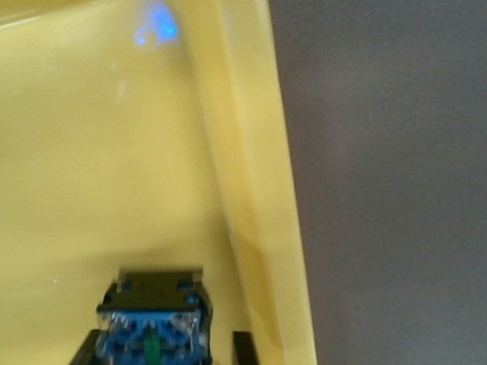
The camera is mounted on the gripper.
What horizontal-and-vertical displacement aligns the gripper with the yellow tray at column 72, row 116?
Left by 3.9 cm; up by 9.4 cm.
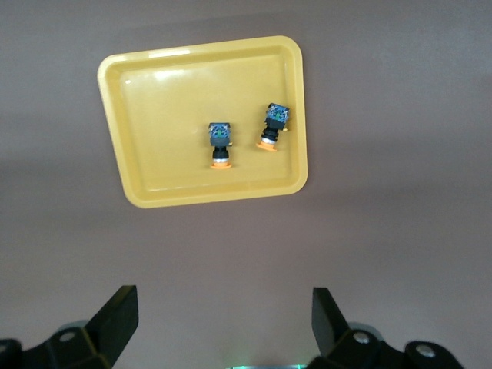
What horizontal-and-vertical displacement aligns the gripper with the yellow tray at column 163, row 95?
Left by 13.4 cm; up by 17.5 cm.
